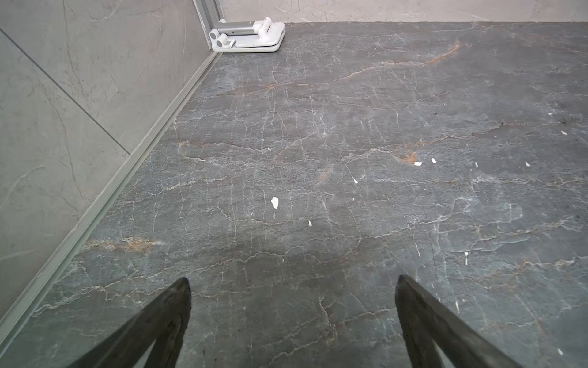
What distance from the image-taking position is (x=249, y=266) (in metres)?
0.15

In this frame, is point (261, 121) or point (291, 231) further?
point (261, 121)

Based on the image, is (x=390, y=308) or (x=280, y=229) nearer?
(x=390, y=308)

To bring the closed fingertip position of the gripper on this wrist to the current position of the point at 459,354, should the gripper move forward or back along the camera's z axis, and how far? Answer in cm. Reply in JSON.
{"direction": "back", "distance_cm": 3.4}

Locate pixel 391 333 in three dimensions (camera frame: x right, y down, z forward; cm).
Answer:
(5.8, 8.7, 12.1)

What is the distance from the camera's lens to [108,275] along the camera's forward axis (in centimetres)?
15.6

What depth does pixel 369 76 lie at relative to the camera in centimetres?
26.5

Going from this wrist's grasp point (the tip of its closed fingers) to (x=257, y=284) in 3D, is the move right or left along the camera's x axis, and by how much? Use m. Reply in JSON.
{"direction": "left", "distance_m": 0.025}

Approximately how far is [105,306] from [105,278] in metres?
0.02

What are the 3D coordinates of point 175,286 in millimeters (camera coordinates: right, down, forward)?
(-49, 43, 85)

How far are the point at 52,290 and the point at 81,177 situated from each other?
0.368 ft

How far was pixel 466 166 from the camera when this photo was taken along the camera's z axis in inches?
7.03

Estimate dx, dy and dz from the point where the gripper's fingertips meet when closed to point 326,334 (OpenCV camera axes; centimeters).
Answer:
(2.0, 3.9, 2.9)

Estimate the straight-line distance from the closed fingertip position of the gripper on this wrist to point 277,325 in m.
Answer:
0.05

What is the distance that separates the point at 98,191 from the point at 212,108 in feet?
0.50

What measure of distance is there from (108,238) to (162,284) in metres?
0.07

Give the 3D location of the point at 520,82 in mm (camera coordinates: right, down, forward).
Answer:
(256, -98, 231)

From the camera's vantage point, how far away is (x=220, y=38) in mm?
337

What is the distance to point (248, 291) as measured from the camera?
0.462 ft

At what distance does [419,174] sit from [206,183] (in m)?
0.19

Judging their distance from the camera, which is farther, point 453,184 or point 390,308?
point 453,184

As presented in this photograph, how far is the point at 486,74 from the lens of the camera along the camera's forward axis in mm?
244

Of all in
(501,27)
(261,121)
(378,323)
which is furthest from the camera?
(501,27)

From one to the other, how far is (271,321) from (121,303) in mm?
108

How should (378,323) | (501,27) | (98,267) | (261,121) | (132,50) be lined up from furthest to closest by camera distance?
(501,27)
(132,50)
(261,121)
(98,267)
(378,323)

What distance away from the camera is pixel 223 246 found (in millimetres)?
160

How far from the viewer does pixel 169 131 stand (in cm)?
24.8
